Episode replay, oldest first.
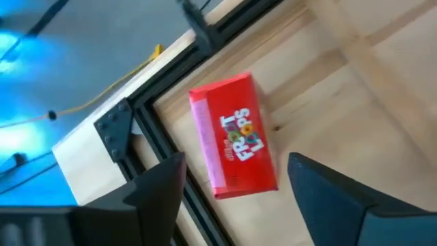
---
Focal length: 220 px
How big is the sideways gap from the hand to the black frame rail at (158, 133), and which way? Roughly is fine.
left 86 mm

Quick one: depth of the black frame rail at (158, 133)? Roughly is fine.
270 mm

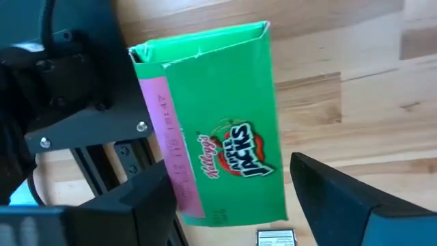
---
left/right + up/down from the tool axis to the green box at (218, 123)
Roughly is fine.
left 10 mm / up 33 mm

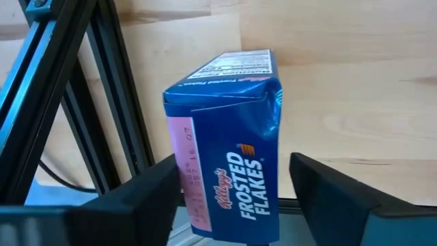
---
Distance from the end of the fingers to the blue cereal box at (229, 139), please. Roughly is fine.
36 mm

